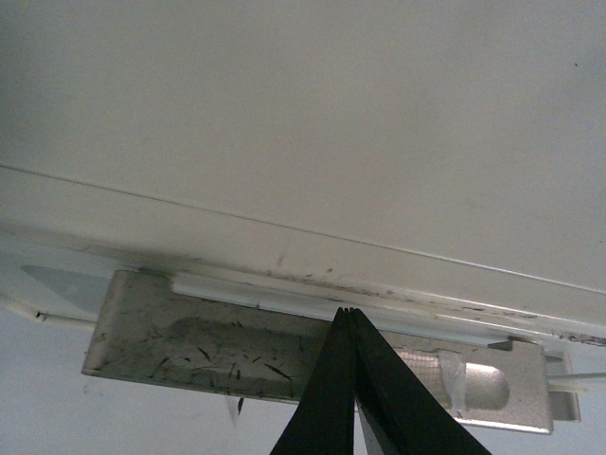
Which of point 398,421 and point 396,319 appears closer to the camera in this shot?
point 398,421

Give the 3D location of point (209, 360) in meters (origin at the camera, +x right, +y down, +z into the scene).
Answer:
(-0.024, 0.032, 0.095)

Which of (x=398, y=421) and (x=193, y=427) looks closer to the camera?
(x=398, y=421)

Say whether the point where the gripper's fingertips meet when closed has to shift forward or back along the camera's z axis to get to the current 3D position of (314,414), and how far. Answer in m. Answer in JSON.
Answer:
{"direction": "back", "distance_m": 0.036}

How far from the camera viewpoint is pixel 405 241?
100 mm

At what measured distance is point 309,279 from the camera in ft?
0.300

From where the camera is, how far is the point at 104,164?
88mm

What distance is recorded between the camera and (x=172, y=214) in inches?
3.48

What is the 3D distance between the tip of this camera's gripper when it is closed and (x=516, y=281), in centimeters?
5.3

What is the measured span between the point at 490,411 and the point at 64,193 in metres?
0.124

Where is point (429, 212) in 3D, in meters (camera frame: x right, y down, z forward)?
(0.034, -0.005, 0.102)

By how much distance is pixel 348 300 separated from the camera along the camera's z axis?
95 mm

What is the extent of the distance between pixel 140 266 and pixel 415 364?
78 mm

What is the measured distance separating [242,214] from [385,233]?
37mm

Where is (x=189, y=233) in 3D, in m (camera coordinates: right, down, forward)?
(-0.026, 0.000, 0.088)

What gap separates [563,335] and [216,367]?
99 millimetres

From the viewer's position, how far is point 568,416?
221 millimetres

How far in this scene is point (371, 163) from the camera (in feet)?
0.318

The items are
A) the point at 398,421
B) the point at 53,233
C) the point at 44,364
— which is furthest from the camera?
the point at 44,364

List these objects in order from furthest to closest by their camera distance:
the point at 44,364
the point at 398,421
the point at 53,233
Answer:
the point at 44,364
the point at 53,233
the point at 398,421

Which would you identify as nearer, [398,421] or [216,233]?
[398,421]

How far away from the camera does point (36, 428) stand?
226 millimetres

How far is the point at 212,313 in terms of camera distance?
97 millimetres

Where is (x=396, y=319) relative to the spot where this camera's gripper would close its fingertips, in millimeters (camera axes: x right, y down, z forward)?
(17, 1, 2)

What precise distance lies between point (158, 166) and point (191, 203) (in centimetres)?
1.2

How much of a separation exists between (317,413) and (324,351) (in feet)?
0.055

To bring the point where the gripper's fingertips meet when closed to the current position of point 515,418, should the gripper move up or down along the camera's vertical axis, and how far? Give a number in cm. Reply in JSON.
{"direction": "down", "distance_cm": 3.1}
